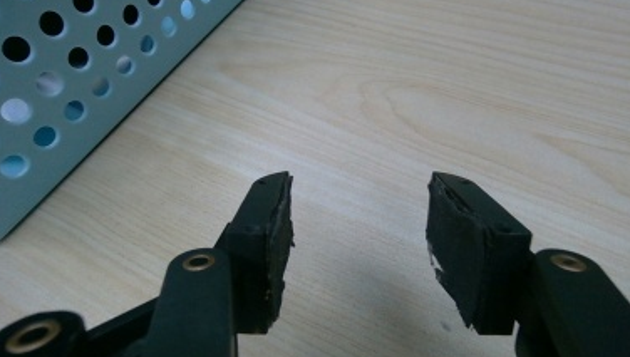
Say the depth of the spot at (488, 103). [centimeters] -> about 16.6 cm
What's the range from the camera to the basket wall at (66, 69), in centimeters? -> about 14.3 cm
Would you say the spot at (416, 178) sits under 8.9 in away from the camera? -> yes
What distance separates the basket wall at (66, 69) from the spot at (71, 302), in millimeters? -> about 88 mm
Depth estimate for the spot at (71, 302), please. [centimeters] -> about 13.4 cm
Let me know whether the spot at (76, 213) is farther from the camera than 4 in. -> yes
